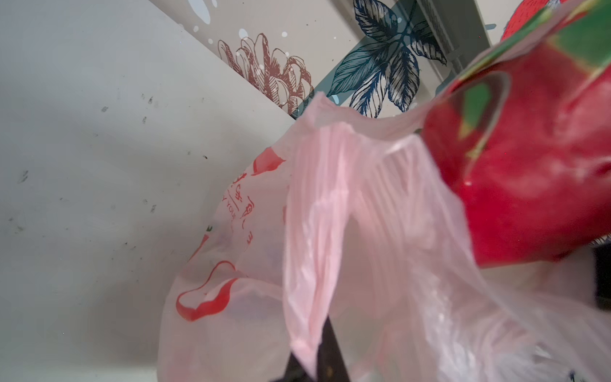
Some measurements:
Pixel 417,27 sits 20.3 inches from the camera.
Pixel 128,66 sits 13.3 inches from the camera.
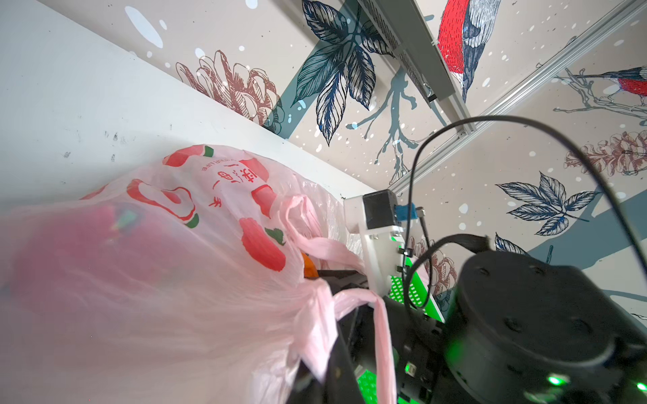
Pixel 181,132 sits 15.6 inches from the camera.
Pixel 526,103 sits 30.4 inches from the camera.
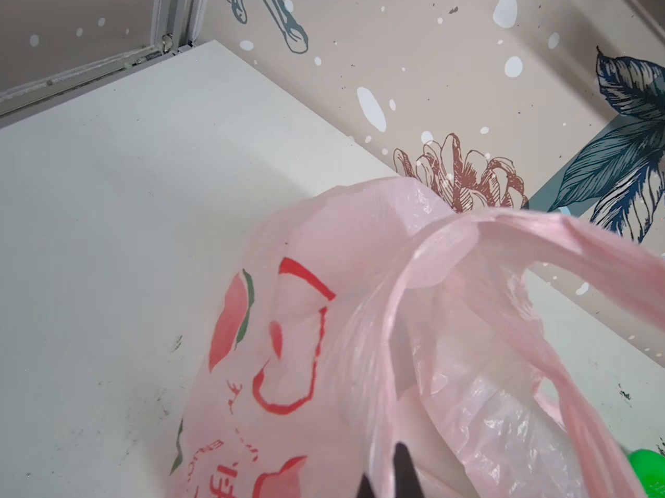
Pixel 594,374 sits 18.9 inches from the camera.
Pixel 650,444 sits 17.4 inches from the camera.
